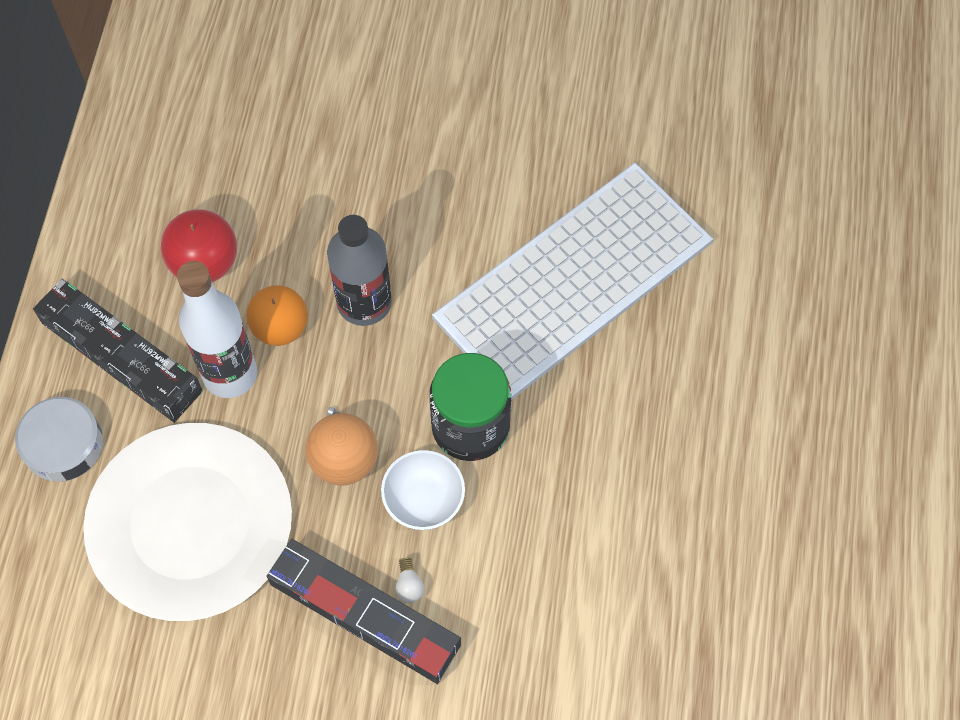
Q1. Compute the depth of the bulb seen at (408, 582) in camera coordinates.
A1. 4.9 feet.

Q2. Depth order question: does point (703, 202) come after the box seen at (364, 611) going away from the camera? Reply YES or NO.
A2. YES.

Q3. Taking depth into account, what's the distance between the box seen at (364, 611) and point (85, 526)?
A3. 1.0 feet.

